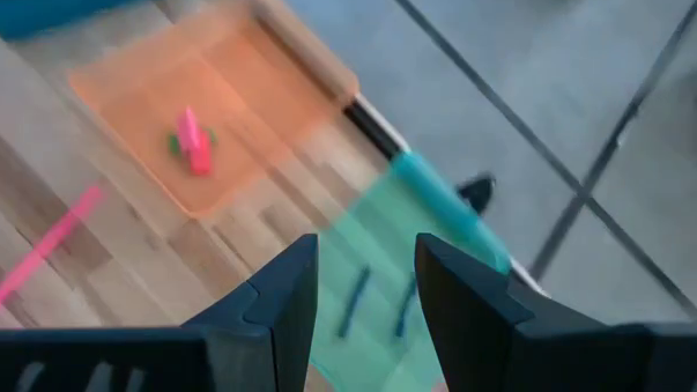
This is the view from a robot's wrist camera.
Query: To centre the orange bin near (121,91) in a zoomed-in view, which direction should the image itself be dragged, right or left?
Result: right
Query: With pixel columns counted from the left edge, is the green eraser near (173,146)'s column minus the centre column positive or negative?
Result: negative
